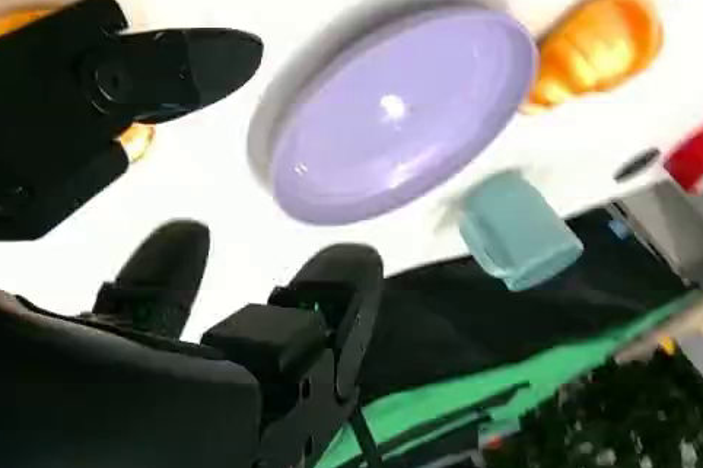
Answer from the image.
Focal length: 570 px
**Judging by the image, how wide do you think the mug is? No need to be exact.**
12 centimetres

